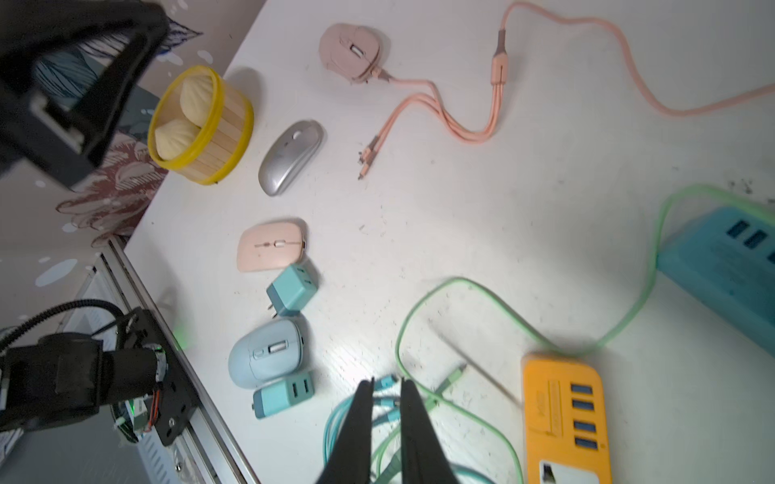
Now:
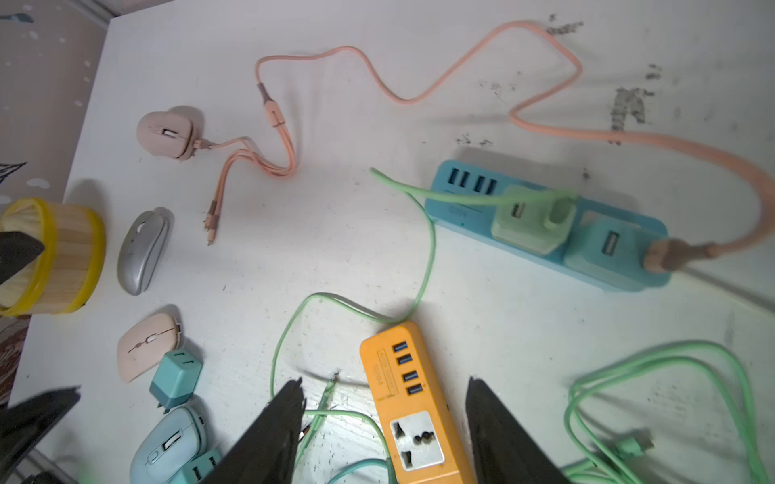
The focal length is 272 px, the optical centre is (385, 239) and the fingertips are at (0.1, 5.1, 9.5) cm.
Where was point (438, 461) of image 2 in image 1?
out of view
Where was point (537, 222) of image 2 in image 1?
out of view
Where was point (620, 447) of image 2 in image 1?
out of view
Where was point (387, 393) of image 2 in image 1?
[547, 429]
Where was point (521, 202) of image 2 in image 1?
out of view
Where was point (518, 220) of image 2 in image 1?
out of view
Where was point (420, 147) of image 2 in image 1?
[669, 173]
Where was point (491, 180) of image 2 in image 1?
out of view
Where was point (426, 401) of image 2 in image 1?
[599, 464]
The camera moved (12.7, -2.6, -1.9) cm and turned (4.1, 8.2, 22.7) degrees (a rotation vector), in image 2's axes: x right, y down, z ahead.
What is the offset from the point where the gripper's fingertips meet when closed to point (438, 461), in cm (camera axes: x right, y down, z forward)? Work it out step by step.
In image 1: out of view, so can't triangulate
Depth by eye ~ 20.0 cm
Right of the camera ~ 3.9 cm
Down from the camera ~ 15.3 cm
From the fingertips = (right, down, depth) - fingertips = (3.9, 15.3, 20.0) - (0.1, 5.1, 9.5) = (3.8, 10.2, 10.5) cm
Between the fingers? no
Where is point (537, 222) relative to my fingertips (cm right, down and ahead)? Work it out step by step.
In image 1: out of view, so can't triangulate
Depth by eye ~ 15.9 cm
Right of the camera = (x - centre x) * depth / focal length = (537 - 385) * 15.9 / 272 = 8.9 cm
Down from the camera = (y - centre y) * depth / focal length = (222 - 239) * 15.9 / 272 = -1.0 cm
From the fingertips = (right, down, depth) - fingertips = (8.9, -1.0, 15.9) - (0.1, 5.1, 9.5) = (8.8, -6.1, 6.4) cm
Between the fingers? no
